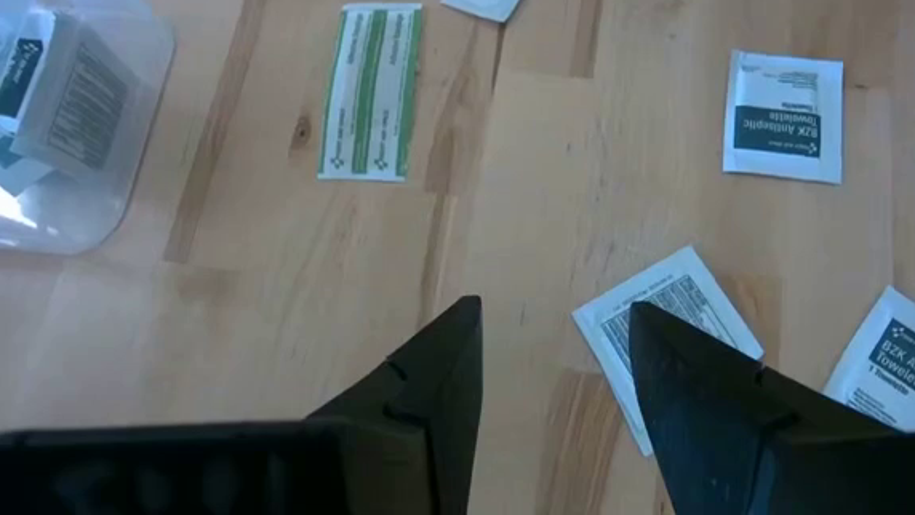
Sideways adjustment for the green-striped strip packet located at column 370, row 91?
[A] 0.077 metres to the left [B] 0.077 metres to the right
A
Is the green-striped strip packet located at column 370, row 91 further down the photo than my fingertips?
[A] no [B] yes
A
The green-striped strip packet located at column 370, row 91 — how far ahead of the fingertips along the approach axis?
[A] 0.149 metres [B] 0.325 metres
A
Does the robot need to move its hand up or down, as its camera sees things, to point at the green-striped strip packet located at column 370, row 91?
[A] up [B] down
A
